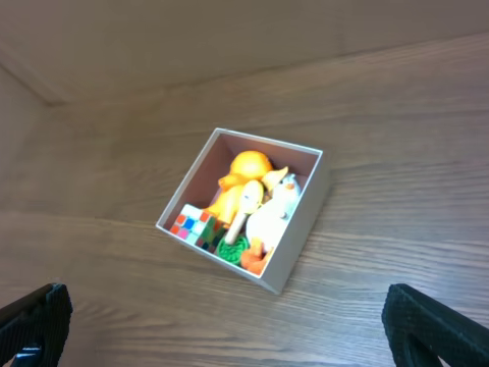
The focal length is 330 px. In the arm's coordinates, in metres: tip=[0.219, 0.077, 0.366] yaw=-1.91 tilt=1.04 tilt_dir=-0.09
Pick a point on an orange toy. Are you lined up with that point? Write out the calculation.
Orange toy: at (253, 261)
Where the gripper would land if lowered straight down: below the image
Error right in the image ≈ -0.099 m
Error up in the image ≈ 0.133 m
Image right, in the arm's axes = (cos(yaw), sin(yaw)) = (cos(-1.91), sin(-1.91)) = (-0.333, -0.943)
Image up, in the arm's axes = (-sin(yaw), cos(yaw)) = (0.943, -0.333)
Move = error right × image right + error up × image up = -0.099 × (-0.333, -0.943) + 0.133 × (0.943, -0.333) = (0.158, 0.049) m
Goal = tip + move = (0.219, 0.077) + (0.158, 0.049) = (0.377, 0.126) m
Distance to move = √(0.158² + 0.049²) = 0.165 m
Lined up (within 0.02 m)? 0.165 ≥ 0.02, so no
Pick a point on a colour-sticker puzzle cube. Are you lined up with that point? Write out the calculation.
Colour-sticker puzzle cube: at (197, 227)
Where the gripper would land if lowered straight down: below the image
Error right in the image ≈ -0.181 m
Error up in the image ≈ 0.192 m
Image right, in the arm's axes = (cos(yaw), sin(yaw)) = (cos(-1.91), sin(-1.91)) = (-0.333, -0.943)
Image up, in the arm's axes = (-sin(yaw), cos(yaw)) = (0.943, -0.333)
Move = error right × image right + error up × image up = -0.181 × (-0.333, -0.943) + 0.192 × (0.943, -0.333) = (0.241, 0.107) m
Goal = tip + move = (0.219, 0.077) + (0.241, 0.107) = (0.460, 0.184) m
Distance to move = √(0.241² + 0.107²) = 0.264 m
Lined up (within 0.02 m)? 0.264 ≥ 0.02, so no
